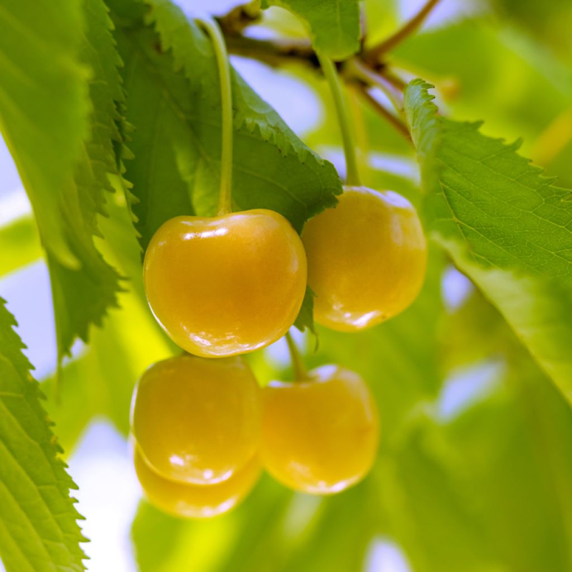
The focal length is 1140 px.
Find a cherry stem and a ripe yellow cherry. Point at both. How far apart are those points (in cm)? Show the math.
Cherry stem: at (224, 112), depth ≈ 17.0 cm
Ripe yellow cherry: at (225, 281), depth ≈ 15.7 cm
Gap across the image ≈ 2.5 cm
Depth gap = 17.0 − 15.7 = 1.3 cm
Straight-line distance = √(gap across the image² + depth gap²) = √(2.5² + 1.3²) = 2.8 cm
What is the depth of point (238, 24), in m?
0.209
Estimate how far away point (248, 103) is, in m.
0.174
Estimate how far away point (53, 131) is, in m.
0.128
